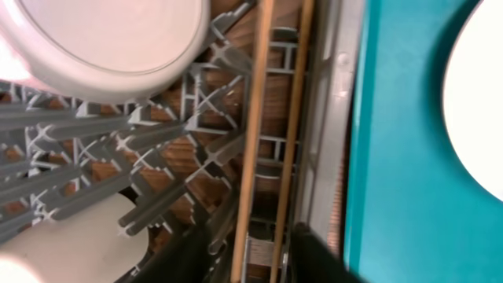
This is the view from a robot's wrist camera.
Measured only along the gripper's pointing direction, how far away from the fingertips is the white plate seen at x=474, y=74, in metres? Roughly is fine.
The white plate seen at x=474, y=74: 0.11 metres.

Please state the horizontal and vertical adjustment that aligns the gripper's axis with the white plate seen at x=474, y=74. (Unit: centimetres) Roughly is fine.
Shift 15 centimetres to the right and 4 centimetres up.

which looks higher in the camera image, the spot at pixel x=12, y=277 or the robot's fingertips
The robot's fingertips are higher in the camera image.

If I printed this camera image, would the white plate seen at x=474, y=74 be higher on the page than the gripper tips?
Yes.

